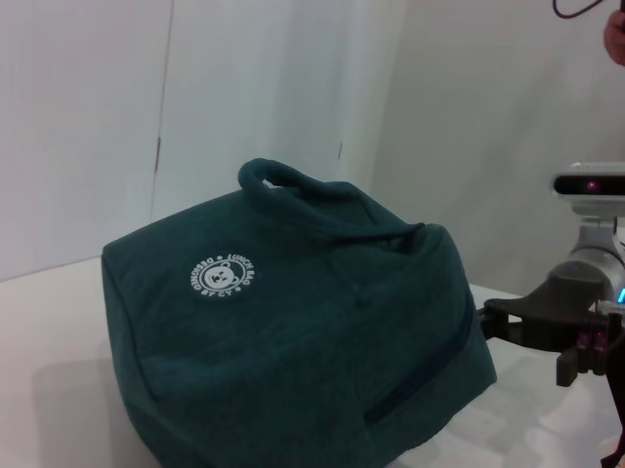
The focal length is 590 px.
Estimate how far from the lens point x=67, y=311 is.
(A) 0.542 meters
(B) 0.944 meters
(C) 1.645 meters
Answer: (A)
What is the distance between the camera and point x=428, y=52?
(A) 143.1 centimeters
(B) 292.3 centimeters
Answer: (A)
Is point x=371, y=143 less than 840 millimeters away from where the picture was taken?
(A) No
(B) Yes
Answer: (A)
